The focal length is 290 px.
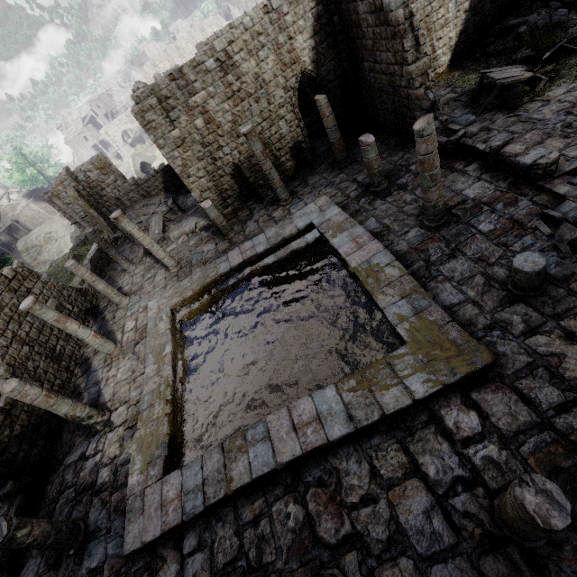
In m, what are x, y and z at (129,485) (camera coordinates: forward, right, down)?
(8.14, -4.49, 5.56)

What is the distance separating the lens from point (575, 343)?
592 cm

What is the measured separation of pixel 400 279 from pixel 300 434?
5.03m

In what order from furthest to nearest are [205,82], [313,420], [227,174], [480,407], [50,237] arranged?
[50,237]
[227,174]
[205,82]
[313,420]
[480,407]

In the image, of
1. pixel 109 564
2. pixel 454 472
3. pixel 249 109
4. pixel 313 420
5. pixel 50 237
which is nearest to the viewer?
pixel 454 472

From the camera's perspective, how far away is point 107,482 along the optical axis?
8984 mm

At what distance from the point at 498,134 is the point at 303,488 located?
13.6 m

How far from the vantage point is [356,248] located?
9969 mm

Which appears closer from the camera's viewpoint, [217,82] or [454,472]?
[454,472]

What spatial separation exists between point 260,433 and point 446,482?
4.14 meters

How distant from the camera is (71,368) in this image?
541 inches

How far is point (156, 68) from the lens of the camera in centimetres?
4994

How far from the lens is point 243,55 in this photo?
13.2 meters

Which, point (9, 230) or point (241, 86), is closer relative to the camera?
point (241, 86)

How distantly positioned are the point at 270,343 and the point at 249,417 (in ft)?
8.03

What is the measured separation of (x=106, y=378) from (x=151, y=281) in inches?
224

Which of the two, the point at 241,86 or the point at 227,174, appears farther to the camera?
the point at 227,174

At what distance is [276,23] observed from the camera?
12.9 meters

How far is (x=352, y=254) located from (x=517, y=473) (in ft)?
22.2

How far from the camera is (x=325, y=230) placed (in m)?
11.5

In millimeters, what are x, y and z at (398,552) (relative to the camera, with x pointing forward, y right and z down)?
(5133, 1965, 4692)

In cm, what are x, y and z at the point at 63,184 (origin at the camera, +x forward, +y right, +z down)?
(2203, -1718, -795)

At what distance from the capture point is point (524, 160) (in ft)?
28.1
